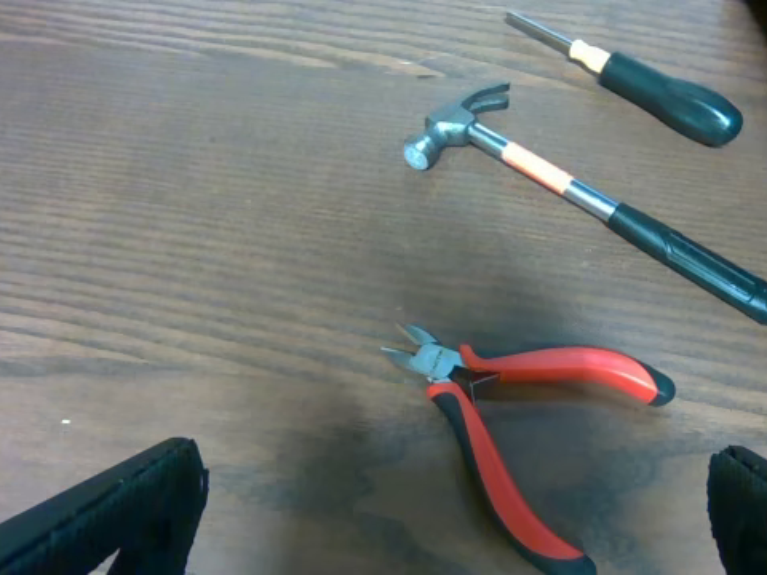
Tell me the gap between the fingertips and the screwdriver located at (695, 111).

234 mm

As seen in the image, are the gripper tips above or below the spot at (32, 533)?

Above

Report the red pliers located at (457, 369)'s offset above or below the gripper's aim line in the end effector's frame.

40 mm down

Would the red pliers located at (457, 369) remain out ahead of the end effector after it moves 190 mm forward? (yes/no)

No

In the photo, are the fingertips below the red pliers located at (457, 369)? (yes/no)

Yes

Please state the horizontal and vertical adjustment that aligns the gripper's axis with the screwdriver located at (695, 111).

117 mm right and 39 mm up

